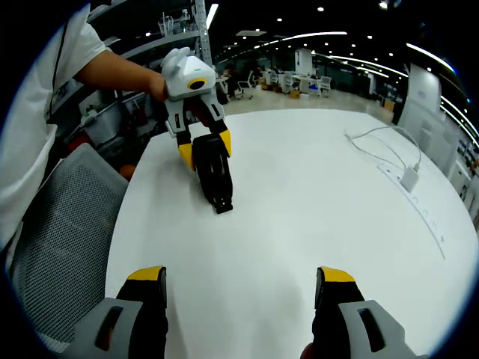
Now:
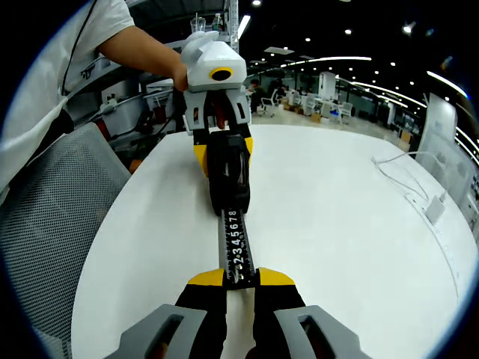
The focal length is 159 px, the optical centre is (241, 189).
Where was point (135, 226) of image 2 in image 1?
[144, 226]
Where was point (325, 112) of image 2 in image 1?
[304, 88]
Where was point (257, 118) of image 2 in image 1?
[235, 102]
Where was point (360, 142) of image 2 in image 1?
[337, 118]
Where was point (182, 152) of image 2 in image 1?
[170, 153]
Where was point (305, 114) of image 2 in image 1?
[284, 91]
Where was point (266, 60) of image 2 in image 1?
[239, 44]
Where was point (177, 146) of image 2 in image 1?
[164, 148]
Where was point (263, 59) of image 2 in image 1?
[236, 43]
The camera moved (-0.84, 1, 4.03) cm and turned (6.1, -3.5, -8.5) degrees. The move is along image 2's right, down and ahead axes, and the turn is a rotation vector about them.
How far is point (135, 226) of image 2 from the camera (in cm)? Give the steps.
In image 1: (144, 226)
Lens distortion: too large to triangulate
Depth: about 16.5 cm
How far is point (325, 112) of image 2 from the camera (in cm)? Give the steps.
In image 1: (304, 88)
Lens distortion: too large to triangulate
Depth: about 322.3 cm
